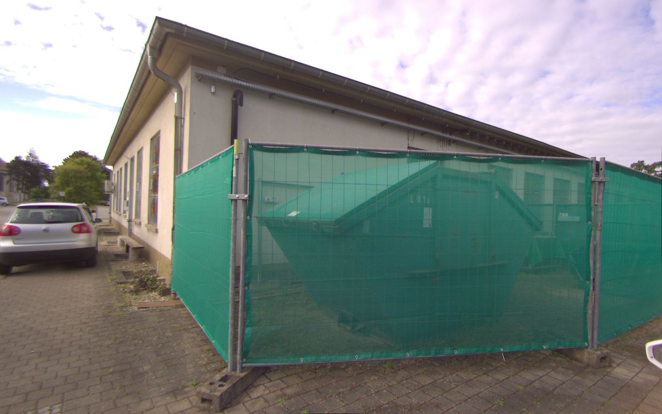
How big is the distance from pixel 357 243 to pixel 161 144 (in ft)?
20.1

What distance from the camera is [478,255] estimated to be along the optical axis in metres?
3.30

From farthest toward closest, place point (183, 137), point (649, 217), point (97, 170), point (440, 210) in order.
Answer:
1. point (97, 170)
2. point (183, 137)
3. point (649, 217)
4. point (440, 210)

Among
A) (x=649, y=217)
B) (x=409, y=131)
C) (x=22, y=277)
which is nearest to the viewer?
(x=649, y=217)

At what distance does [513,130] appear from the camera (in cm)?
1069

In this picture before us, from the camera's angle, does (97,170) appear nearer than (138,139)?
No

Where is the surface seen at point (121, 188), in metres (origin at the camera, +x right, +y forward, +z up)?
(-9.99, 15.95, 0.97)

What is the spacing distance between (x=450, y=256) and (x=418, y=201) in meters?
0.73

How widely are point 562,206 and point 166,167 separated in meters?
6.65

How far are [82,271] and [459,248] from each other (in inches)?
301

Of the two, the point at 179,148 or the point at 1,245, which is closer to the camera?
the point at 179,148

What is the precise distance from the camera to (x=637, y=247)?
4.20 metres

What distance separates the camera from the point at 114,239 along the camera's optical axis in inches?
489

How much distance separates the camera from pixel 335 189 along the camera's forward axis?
9.88 feet

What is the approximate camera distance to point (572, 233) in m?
3.41

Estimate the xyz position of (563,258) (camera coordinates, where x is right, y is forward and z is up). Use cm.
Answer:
(228, 337, -47)

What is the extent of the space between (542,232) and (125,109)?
10955 millimetres

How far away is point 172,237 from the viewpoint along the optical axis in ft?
17.8

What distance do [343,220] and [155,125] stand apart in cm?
701

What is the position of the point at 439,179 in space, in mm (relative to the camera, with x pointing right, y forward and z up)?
(1032, 3303, 283)

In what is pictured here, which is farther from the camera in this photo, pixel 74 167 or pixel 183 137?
pixel 74 167

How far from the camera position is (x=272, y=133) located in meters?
6.56

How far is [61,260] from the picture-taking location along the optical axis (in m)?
8.35
